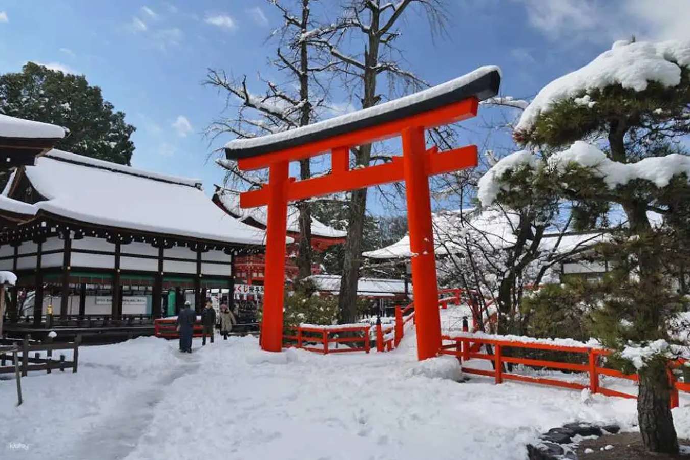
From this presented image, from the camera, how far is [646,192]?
4.35m

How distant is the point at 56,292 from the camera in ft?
70.9

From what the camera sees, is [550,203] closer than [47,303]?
Yes

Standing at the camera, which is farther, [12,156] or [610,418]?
[12,156]

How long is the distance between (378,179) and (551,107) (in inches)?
237

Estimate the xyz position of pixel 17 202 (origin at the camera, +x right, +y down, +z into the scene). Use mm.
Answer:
(-6096, -515, 9528)

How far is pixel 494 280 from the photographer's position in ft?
36.6

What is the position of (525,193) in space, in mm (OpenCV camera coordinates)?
(1705, -347, 4825)

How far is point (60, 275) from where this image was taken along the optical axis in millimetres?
18026

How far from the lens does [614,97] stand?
462cm

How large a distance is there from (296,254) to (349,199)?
24.0 feet

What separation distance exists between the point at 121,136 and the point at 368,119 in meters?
34.7

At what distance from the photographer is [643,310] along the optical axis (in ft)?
14.3

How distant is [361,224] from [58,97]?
30756 mm

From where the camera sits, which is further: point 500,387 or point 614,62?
point 500,387

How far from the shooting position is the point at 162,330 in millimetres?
18715

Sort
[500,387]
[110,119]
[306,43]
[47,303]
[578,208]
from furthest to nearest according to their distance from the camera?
1. [110,119]
2. [47,303]
3. [306,43]
4. [500,387]
5. [578,208]

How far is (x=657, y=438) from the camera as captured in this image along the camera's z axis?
455 centimetres

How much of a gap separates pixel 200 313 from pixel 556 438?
1914 centimetres

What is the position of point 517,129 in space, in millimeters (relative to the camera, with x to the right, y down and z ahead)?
(1842, -1080, 5478)

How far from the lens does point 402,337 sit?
15.5 meters

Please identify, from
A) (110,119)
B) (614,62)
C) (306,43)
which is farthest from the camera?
(110,119)

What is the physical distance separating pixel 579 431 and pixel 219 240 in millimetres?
17054
